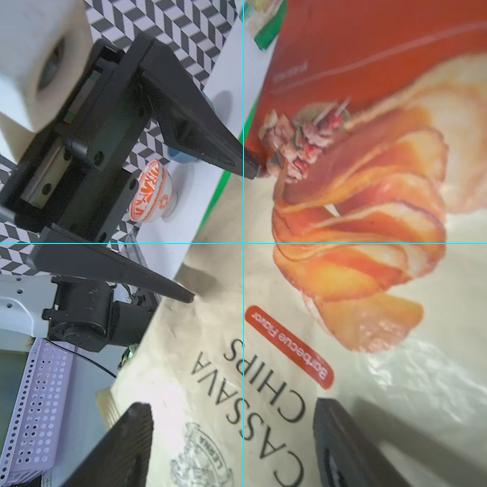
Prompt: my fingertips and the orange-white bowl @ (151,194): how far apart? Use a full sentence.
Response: From the fingertips, the distance to the orange-white bowl @ (151,194) comes to 40.2 centimeters.

